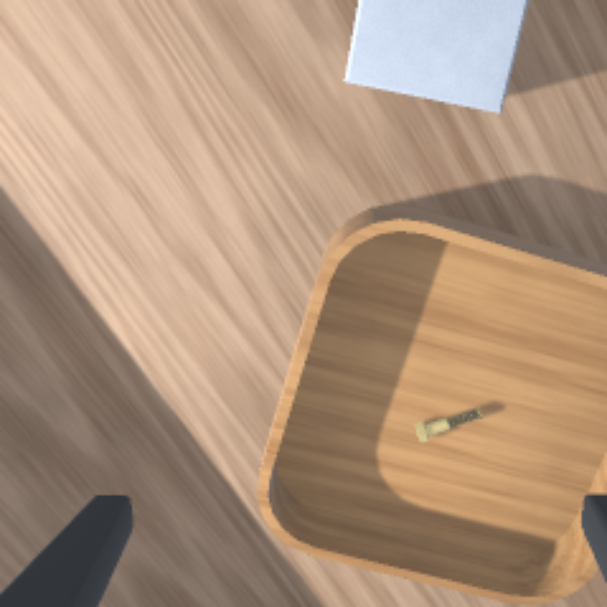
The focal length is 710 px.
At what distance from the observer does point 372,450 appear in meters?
0.35

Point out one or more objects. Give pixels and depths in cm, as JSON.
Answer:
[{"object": "tray", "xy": [453, 354], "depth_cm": 33.5}, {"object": "bolt", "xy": [443, 425], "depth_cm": 33.9}, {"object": "block", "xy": [440, 8], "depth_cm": 23.7}]

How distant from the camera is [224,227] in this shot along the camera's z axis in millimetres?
326

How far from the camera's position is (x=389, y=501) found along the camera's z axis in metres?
0.36

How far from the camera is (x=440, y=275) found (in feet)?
1.06

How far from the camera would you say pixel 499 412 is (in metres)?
0.34

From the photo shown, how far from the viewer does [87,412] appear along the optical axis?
36.1 centimetres
